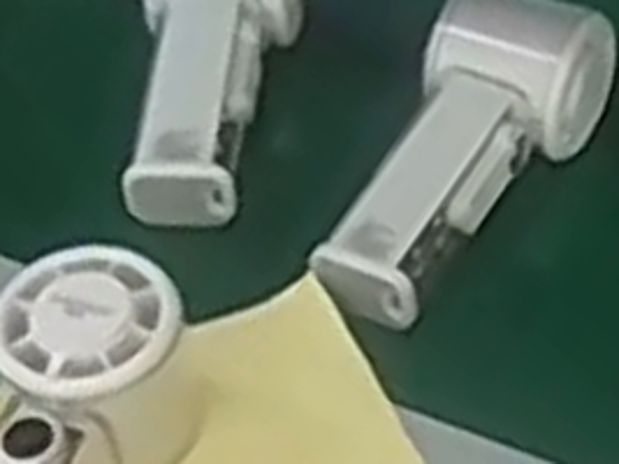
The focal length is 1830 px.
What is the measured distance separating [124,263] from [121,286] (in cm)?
1.2

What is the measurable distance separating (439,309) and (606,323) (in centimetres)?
8.0

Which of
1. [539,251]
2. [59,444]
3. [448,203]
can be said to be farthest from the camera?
[539,251]

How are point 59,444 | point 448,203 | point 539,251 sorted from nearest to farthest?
point 59,444
point 448,203
point 539,251

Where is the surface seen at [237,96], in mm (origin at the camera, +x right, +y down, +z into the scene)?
(-27, -52, 709)

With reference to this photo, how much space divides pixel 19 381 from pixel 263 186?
0.589m

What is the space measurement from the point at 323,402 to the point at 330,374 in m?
0.014

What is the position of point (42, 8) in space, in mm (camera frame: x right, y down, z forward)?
(-238, -201, 1690)

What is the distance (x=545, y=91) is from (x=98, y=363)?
0.696ft

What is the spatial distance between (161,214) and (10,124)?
111.3 centimetres

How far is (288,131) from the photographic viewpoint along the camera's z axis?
1157mm

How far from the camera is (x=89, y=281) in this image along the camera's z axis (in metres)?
0.579

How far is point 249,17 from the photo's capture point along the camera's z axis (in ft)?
2.410

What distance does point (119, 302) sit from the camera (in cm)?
57.1

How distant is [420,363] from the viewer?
26.41 inches

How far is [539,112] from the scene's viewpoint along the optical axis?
26.79 inches

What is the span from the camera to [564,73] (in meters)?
0.677

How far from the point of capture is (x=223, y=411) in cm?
60.0

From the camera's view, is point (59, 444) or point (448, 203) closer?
point (59, 444)

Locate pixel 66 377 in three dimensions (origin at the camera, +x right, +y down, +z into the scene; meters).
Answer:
(-0.072, 0.043, 0.556)

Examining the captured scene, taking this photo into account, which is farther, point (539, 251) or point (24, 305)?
point (539, 251)

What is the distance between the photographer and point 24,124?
1.782 meters
